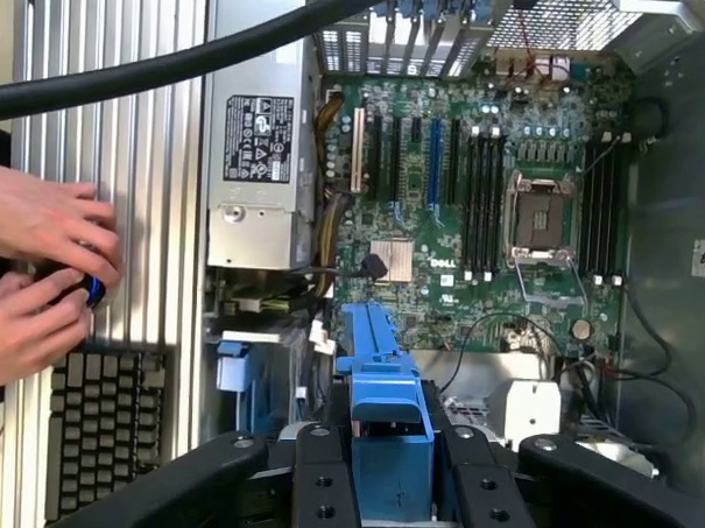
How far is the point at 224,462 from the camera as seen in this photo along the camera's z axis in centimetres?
9.3

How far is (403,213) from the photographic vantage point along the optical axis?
49.4 cm

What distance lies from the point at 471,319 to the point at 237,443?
42.6 centimetres

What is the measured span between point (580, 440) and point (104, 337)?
51.3 centimetres

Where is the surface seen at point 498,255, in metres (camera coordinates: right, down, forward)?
(0.156, -0.009, 0.492)

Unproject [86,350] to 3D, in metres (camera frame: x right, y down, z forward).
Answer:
(-0.292, 0.095, 0.494)

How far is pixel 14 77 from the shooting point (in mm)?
506

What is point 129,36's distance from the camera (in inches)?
19.95

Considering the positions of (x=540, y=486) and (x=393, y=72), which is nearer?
(x=540, y=486)

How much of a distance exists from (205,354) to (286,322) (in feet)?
0.286

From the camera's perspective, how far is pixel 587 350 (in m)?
0.493

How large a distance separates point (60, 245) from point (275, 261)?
9.47 inches

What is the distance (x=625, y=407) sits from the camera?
0.474m

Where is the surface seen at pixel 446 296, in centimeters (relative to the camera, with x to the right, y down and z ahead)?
(10.2, 3.5, 49.6)

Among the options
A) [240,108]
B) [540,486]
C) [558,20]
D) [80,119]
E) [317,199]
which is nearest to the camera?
[540,486]

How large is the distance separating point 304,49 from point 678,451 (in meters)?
0.459

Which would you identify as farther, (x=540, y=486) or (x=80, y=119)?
(x=80, y=119)

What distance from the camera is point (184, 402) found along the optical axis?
510mm

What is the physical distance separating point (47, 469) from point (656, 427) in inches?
24.64

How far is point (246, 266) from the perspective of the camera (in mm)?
346

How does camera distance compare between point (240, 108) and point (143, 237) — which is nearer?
point (240, 108)

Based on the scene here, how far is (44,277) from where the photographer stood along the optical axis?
1.555 feet

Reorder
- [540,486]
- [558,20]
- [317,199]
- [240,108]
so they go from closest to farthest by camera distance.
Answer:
[540,486] → [240,108] → [558,20] → [317,199]
